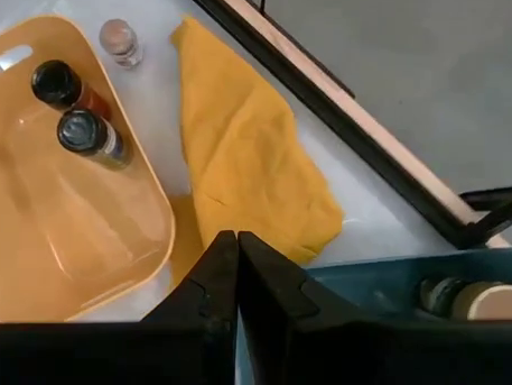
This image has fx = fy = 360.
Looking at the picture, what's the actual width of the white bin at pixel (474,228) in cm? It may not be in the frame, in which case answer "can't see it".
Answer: can't see it
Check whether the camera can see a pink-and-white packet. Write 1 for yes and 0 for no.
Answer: 0
